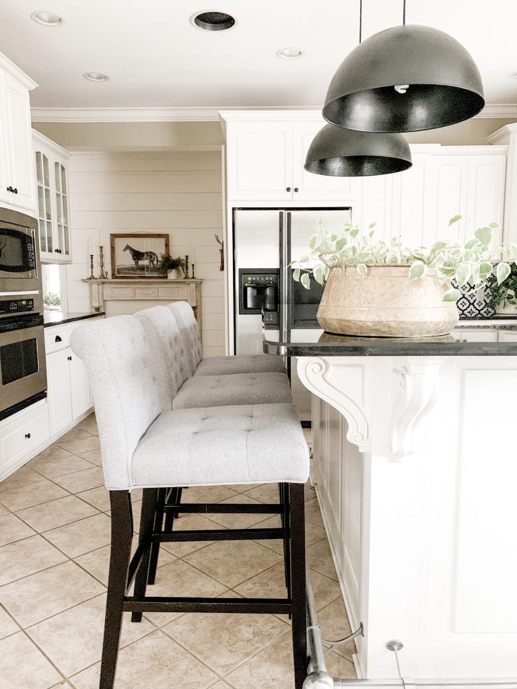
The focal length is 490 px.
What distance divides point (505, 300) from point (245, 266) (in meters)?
2.52

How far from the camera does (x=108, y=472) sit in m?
1.28

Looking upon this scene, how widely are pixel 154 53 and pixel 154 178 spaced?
222 cm

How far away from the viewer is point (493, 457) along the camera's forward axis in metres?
1.29

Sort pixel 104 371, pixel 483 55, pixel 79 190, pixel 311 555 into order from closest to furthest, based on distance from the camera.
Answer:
1. pixel 104 371
2. pixel 311 555
3. pixel 483 55
4. pixel 79 190

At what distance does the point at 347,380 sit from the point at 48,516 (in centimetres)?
195

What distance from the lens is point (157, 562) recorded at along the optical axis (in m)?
2.03

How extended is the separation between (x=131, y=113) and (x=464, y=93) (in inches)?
150

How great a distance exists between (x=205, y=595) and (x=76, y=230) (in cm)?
462

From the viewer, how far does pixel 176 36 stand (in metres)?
3.10

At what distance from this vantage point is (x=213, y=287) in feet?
18.4

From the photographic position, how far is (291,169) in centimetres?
382

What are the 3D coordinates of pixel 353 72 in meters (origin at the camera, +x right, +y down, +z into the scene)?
(0.22, -0.62, 1.12)

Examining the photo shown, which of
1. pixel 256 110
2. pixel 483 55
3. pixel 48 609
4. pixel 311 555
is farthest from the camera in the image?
pixel 256 110

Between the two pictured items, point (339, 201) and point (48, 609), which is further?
point (339, 201)

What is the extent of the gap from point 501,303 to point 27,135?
4.17m

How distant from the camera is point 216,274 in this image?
559cm

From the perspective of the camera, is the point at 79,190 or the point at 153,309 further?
the point at 79,190

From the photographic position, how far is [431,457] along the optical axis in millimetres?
1282

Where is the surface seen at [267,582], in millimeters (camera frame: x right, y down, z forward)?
(35, 906, 1871)

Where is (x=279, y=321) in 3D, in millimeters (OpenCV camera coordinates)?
(89, -94, 2057)

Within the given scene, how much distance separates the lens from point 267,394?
194cm

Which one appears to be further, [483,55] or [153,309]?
[483,55]
